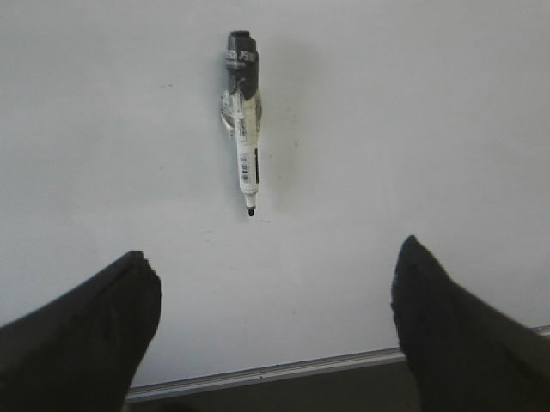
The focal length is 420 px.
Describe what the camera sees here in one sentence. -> A black and white marker with its tip exposed lies against a plain pale surface with a metallic-looking strip along the lower edge, and two dark, blurry gripper fingers show at the bottom corners.
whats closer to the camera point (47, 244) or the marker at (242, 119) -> marker at (242, 119)
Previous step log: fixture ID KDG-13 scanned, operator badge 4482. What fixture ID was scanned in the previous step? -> KDG-13
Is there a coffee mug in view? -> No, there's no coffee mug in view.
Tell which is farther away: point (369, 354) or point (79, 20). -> point (369, 354)
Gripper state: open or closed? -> The gripper is open.
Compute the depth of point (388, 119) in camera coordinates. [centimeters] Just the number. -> 32.2
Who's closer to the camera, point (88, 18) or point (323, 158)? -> point (88, 18)
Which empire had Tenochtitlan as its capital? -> Tenochtitlan was the capital of the Aztec Empire.
